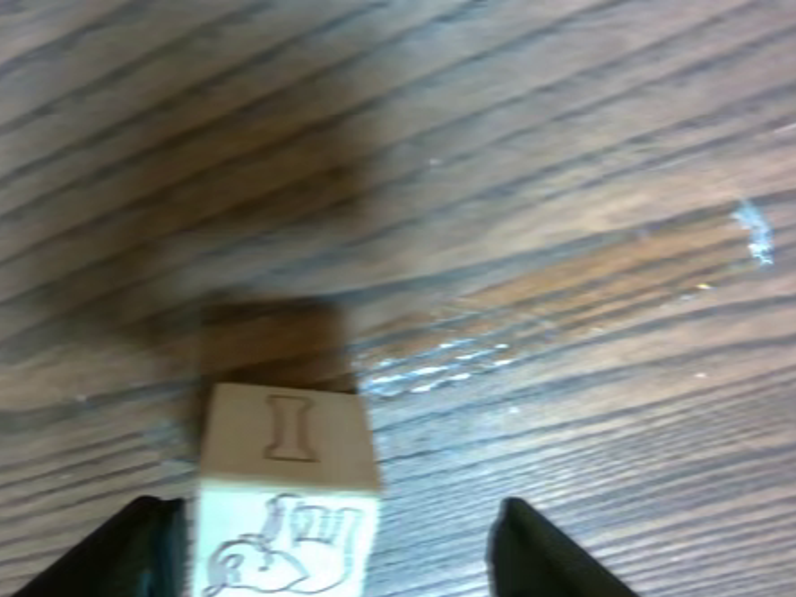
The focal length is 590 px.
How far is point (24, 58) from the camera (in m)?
0.096
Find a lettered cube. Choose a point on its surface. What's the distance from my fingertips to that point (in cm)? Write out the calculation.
Where the fingertips would meet: at (311, 529), depth: about 9.5 cm
Lettered cube: at (289, 474), depth: about 9.7 cm
Ahead = object depth - fingertip depth = 9.7 - 9.5 = 0.2 cm
Right of the fingertips: about -0.4 cm
Down from the fingertips: about -0.9 cm
Total distance = sqrt(ahead^2 + right^2 + down^2) = sqrt(0.2^2 + (-0.4)^2 + (-0.9)^2) = 1.0 cm
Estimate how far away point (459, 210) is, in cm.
10.9
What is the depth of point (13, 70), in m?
0.096
